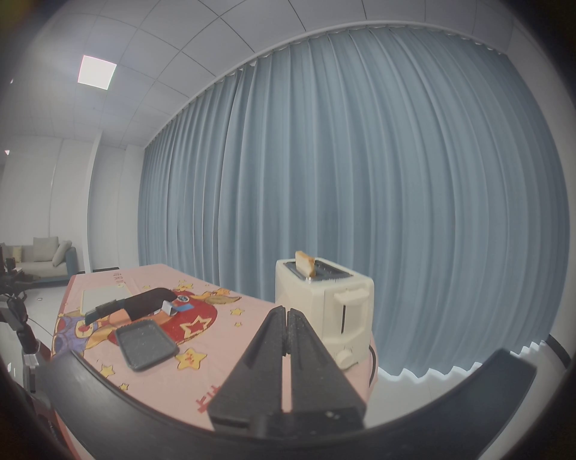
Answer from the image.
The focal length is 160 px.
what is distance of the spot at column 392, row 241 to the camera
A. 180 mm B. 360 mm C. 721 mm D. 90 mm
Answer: C
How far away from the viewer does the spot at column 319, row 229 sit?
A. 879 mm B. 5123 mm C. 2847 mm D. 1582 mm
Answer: A
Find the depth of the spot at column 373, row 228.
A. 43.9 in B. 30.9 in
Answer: B
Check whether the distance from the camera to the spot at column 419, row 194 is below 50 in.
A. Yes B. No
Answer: A
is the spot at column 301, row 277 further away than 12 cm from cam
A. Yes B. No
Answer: A
